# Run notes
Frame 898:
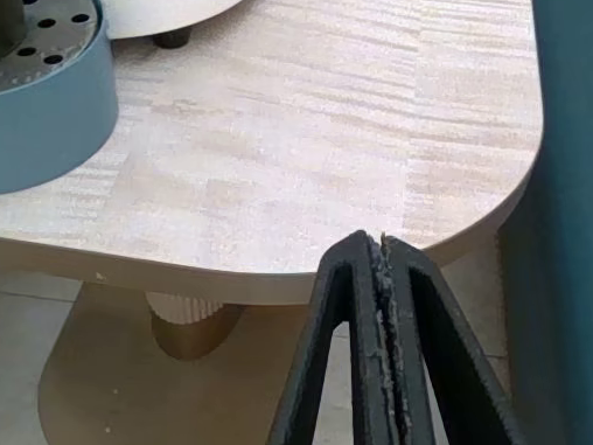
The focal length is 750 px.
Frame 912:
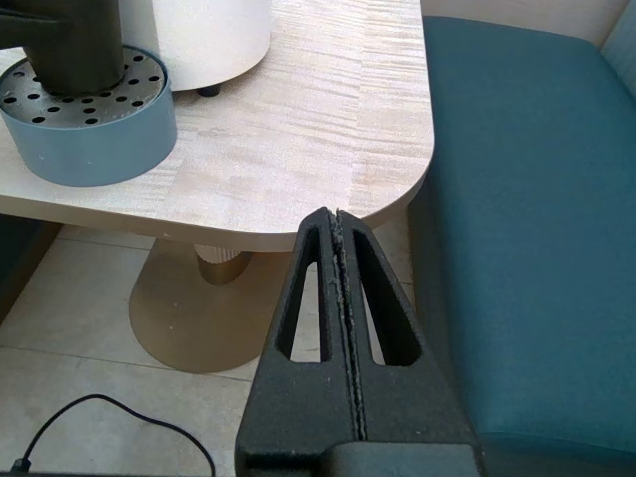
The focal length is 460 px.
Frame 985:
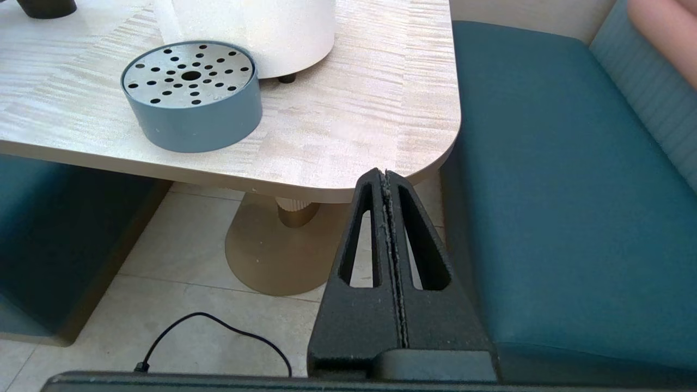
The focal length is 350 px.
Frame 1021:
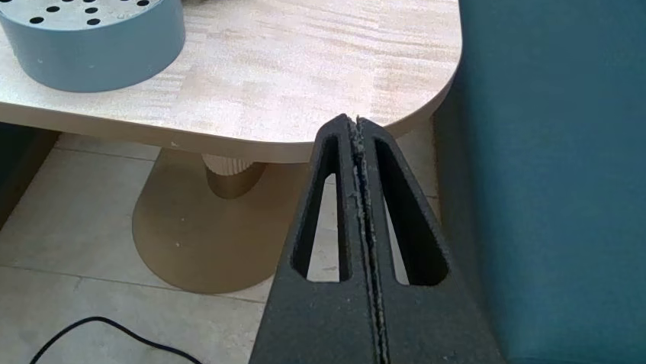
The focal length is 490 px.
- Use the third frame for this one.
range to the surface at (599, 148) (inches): 32.3
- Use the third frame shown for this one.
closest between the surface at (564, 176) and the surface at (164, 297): surface at (564, 176)
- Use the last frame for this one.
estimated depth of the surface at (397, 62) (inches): 13.6
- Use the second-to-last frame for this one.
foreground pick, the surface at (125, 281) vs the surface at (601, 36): surface at (125, 281)
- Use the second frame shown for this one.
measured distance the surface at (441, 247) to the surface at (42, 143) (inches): 25.2
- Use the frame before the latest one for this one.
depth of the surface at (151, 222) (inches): 45.0
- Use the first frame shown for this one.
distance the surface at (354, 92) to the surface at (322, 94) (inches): 0.6
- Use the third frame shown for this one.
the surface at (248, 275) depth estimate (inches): 40.5
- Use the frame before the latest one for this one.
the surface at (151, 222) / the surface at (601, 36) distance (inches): 63.7
